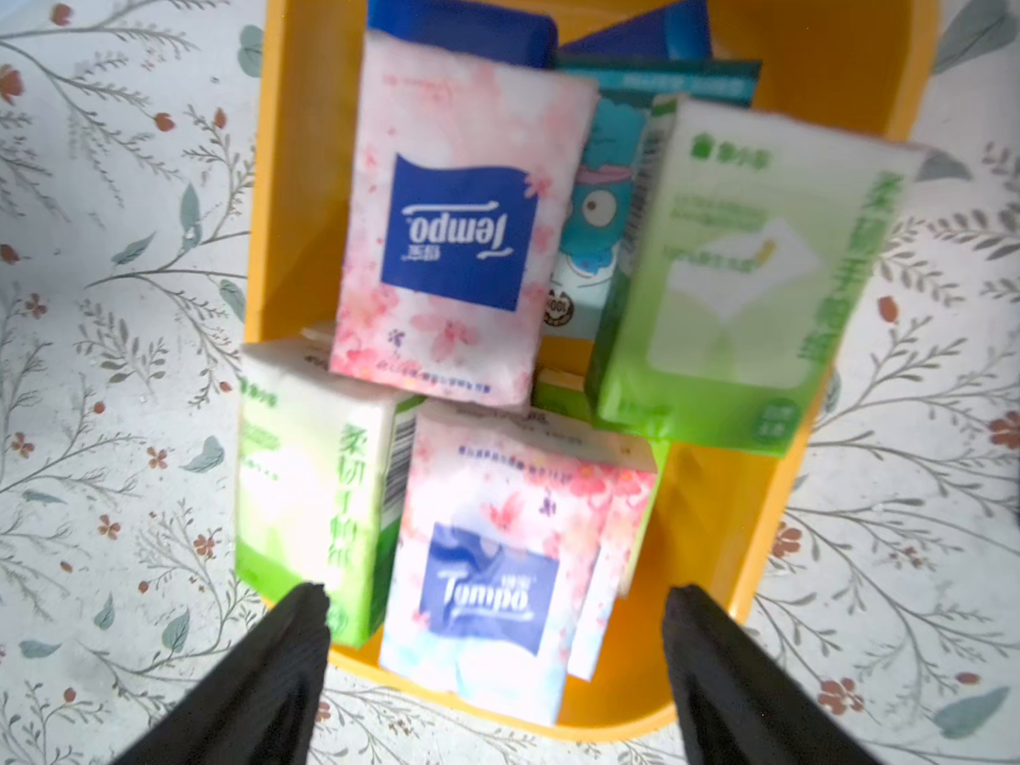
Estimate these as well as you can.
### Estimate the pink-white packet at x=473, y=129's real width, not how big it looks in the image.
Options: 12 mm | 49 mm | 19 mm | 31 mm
49 mm

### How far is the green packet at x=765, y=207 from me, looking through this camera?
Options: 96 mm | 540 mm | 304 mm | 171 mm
96 mm

